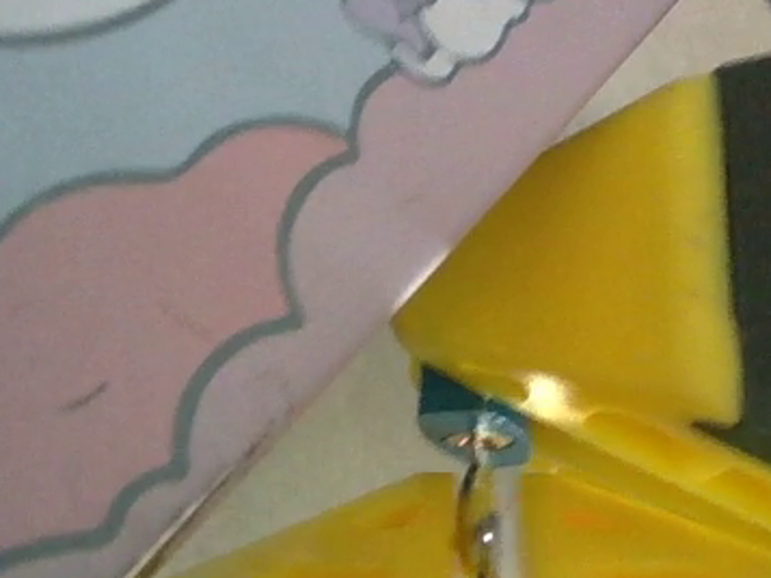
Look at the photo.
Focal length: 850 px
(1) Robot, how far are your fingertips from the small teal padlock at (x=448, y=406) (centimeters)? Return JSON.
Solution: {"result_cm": 1.5}
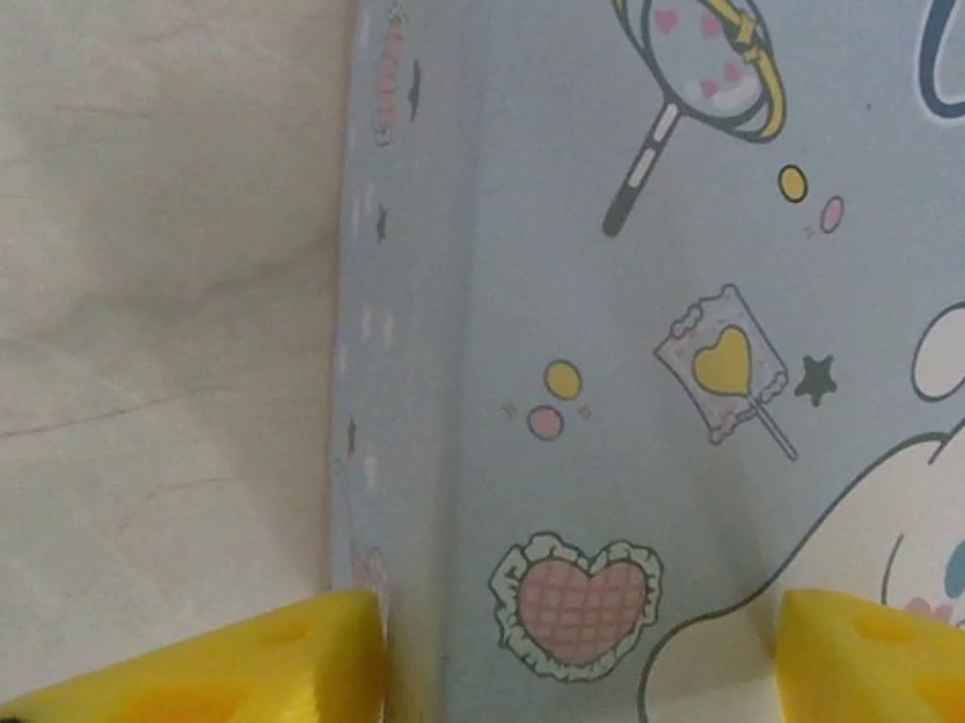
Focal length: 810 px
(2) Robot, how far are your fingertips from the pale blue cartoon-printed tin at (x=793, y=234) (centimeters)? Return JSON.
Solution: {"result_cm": 5.1}
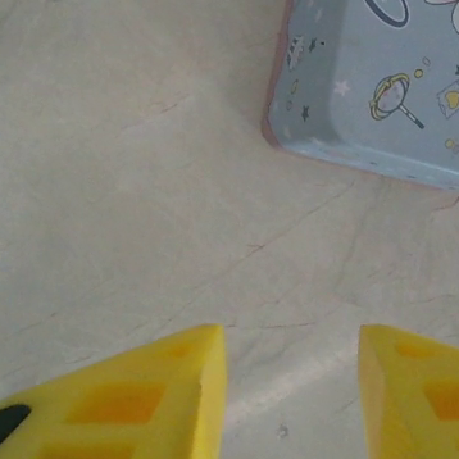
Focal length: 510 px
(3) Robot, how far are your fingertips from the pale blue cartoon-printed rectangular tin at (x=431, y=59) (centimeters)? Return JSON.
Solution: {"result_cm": 14.3}
